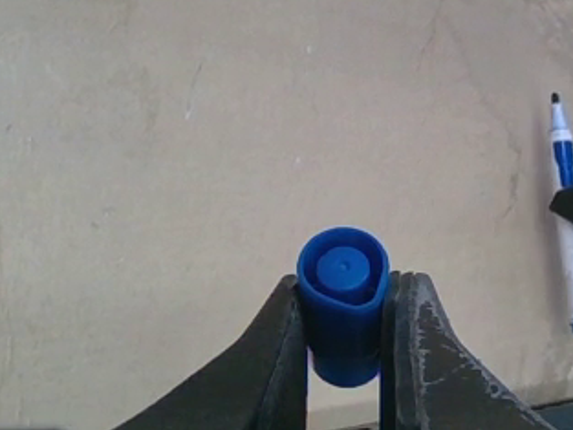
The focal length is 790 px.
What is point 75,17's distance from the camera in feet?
1.05

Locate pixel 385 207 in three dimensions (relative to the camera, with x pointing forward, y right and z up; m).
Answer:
(0.392, 0.050, 0.004)

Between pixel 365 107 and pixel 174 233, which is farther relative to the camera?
pixel 365 107

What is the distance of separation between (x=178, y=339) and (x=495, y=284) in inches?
7.31

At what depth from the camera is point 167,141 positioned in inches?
13.14

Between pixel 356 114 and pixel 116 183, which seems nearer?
pixel 116 183

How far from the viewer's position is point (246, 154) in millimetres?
353

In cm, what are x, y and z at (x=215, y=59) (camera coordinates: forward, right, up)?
(35.2, -3.1, 6.9)

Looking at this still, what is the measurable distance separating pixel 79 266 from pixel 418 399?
234 mm

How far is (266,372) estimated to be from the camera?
4.01 inches

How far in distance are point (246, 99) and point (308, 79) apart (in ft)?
0.12

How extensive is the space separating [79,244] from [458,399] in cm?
23.8

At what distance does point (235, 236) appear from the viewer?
1.129 feet

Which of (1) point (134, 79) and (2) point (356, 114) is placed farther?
(2) point (356, 114)

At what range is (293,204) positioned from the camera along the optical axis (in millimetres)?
363

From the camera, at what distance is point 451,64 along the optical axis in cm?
43.3

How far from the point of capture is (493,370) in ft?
1.36

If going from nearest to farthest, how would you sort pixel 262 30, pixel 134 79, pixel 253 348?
pixel 253 348
pixel 134 79
pixel 262 30

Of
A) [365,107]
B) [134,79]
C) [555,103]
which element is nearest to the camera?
[134,79]

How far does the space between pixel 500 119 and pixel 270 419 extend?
39.0 cm

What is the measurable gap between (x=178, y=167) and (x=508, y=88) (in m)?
0.22

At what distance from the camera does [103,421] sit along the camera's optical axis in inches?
11.98

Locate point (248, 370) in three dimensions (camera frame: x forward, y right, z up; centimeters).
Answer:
(10.3, -0.4, -2.0)
